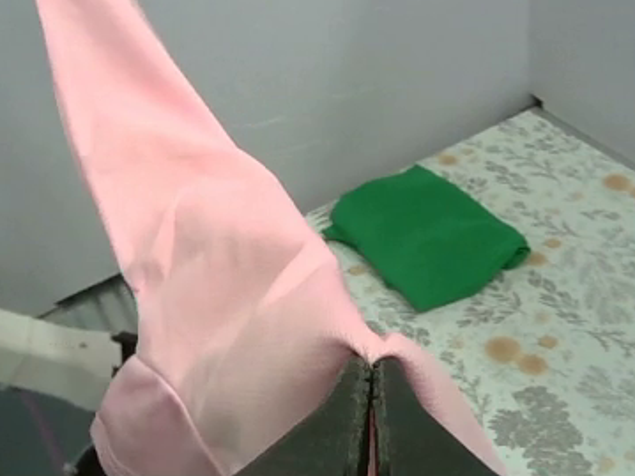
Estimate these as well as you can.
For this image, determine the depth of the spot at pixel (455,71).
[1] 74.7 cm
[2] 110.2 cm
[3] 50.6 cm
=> [2]
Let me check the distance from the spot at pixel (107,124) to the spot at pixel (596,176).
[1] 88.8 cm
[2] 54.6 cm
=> [1]
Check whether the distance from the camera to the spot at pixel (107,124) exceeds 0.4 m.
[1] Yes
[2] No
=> [2]
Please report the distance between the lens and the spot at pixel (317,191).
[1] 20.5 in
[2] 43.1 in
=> [2]
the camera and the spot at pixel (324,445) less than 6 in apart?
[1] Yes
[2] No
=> [1]
